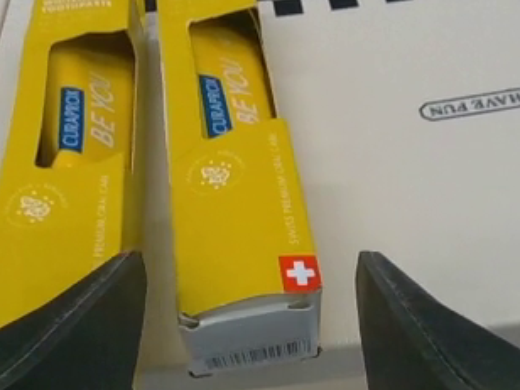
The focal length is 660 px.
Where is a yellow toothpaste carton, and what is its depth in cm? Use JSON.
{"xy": [250, 284], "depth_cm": 15.6}
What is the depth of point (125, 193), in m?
0.19
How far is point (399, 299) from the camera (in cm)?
10.9
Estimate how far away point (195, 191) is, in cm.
17.7
